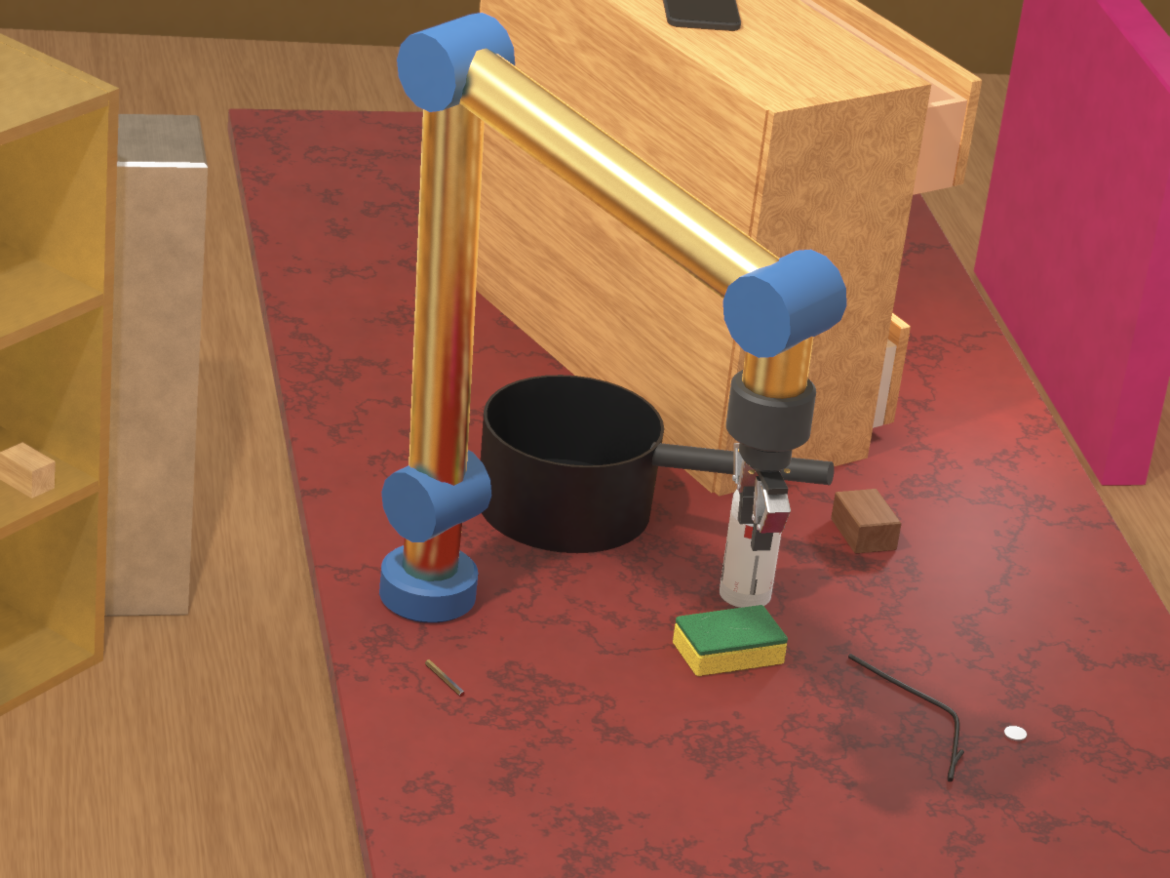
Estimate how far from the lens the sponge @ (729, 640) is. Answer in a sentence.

I'd say 2.75 m.

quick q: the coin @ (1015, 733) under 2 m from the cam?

nope

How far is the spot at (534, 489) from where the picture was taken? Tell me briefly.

About 2.87 m.

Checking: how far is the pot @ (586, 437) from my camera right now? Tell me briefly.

Roughly 3.02 m.

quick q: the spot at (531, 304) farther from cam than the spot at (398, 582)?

yep

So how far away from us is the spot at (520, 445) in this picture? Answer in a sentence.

I'd say 3.01 m.

